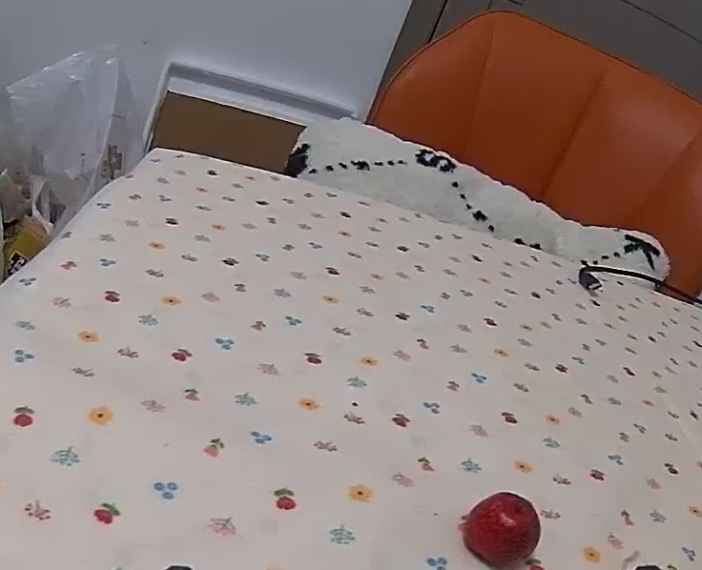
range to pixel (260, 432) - 9.6 in.
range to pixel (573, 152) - 37.0 in.
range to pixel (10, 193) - 54.6 in.
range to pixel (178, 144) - 63.3 in.
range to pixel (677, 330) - 19.3 in.
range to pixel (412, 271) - 16.3 in.
